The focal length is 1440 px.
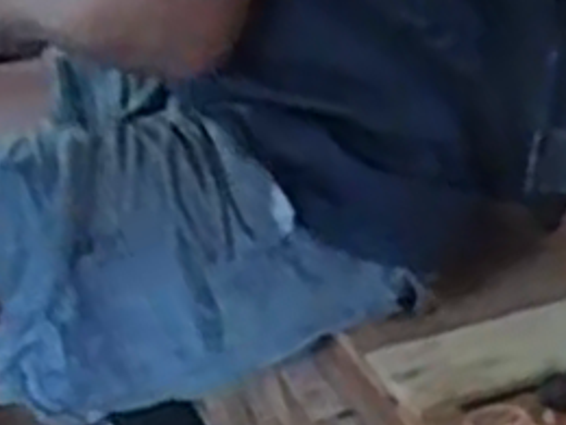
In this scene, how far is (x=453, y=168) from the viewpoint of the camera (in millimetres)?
1079

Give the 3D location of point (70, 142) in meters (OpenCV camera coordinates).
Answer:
(-0.149, -0.049, 1.051)

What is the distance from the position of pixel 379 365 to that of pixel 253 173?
16.1cm

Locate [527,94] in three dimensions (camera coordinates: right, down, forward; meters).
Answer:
(0.186, -0.090, 1.088)

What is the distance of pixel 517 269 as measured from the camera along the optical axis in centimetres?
111.2

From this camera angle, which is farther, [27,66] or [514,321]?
[27,66]

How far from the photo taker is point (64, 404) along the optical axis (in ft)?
3.563

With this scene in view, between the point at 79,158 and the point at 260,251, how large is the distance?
14.1 centimetres

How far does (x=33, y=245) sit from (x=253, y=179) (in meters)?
0.167

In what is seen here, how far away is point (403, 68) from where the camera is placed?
103.7 cm

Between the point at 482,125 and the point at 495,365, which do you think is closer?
the point at 495,365

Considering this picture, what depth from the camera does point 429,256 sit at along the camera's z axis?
1.080 metres

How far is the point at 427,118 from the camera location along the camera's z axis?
1.062 m

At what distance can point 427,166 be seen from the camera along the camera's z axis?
1072mm

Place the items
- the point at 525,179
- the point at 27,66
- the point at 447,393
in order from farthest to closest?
1. the point at 27,66
2. the point at 525,179
3. the point at 447,393

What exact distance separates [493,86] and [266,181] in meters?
0.190

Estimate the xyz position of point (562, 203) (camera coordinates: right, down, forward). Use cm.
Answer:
(21.4, -0.7, 109.0)

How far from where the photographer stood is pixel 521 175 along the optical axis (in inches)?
43.44

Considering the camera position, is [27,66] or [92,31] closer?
[92,31]

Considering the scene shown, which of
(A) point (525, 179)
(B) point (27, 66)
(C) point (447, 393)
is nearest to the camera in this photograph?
(C) point (447, 393)

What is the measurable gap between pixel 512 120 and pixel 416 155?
0.084 metres

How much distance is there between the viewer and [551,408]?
3.049 ft

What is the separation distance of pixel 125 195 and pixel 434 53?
242 mm
